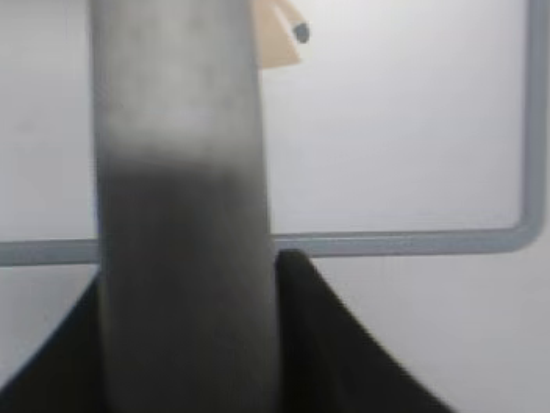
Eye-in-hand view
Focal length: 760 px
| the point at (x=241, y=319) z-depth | 9 cm |
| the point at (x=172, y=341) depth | 9 cm |
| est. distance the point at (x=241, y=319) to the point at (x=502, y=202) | 19 cm |
